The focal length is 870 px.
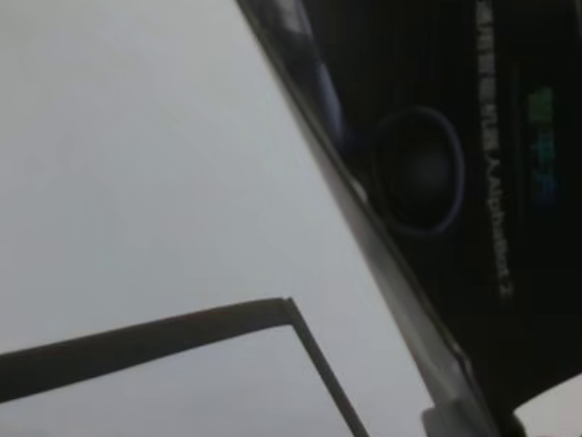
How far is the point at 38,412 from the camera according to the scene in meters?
0.269

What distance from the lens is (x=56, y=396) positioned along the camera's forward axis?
0.913ft

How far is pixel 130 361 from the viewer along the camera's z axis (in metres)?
0.318

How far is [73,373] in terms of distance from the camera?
29.1 cm

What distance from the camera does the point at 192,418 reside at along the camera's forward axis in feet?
1.090

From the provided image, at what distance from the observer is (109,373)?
30.5 cm

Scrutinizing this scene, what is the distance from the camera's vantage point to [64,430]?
27.5cm

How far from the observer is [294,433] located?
0.389 metres

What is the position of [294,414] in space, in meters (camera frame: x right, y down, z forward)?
(0.002, 0.090, 0.397)

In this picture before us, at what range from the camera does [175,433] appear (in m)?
0.319

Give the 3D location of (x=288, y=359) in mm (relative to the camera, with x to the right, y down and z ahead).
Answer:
(-1, 68, 419)

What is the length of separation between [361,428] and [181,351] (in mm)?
138

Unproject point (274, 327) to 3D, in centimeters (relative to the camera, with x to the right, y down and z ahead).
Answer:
(-0.8, 5.3, 42.2)
